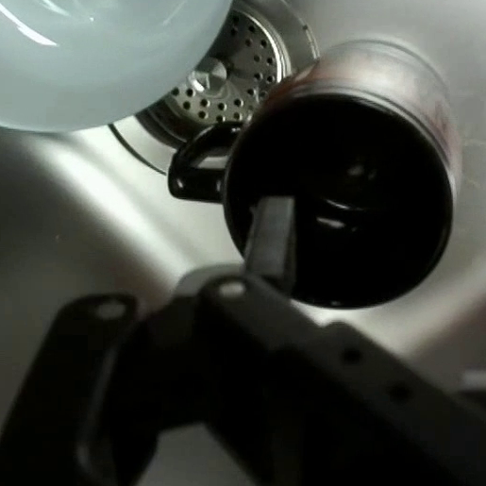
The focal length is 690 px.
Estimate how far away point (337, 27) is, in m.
0.340
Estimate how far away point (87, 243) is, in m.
0.360
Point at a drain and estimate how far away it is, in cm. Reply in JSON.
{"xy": [264, 49], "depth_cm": 34.4}
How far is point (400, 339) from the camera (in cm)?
36.7
